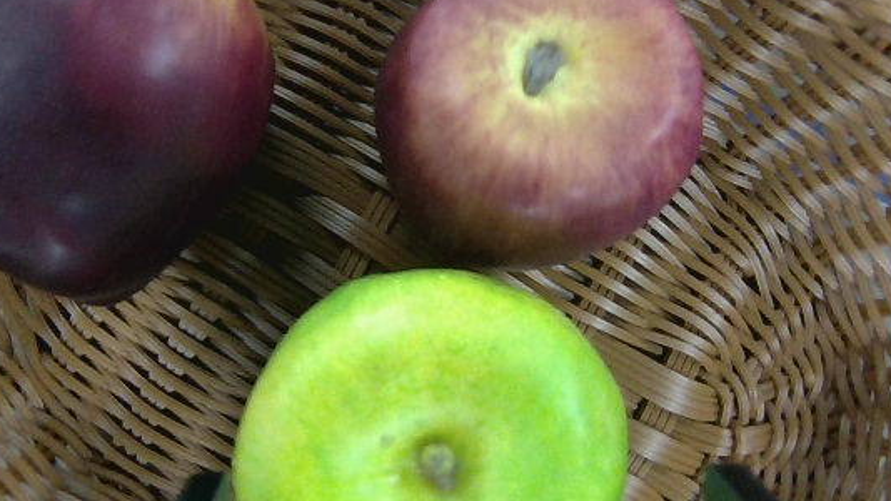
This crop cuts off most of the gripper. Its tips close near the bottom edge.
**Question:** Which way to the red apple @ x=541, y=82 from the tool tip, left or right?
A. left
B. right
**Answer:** B.

